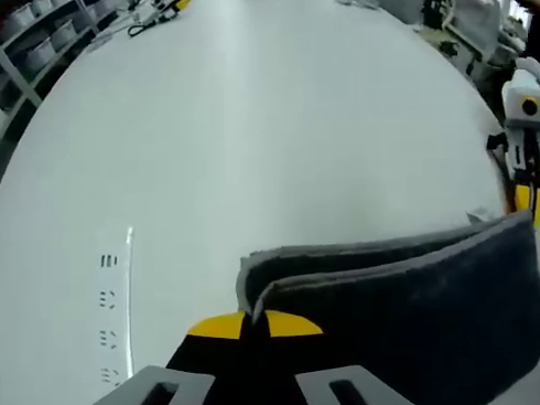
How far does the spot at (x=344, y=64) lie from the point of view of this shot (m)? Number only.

0.301

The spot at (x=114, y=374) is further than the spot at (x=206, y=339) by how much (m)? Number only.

0.066

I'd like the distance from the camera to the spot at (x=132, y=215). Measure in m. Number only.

0.220

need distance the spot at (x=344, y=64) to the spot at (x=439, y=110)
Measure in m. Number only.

0.158

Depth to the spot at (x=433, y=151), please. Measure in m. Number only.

0.219

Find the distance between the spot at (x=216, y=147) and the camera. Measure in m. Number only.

0.247

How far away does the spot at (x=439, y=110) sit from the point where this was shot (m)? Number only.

0.248

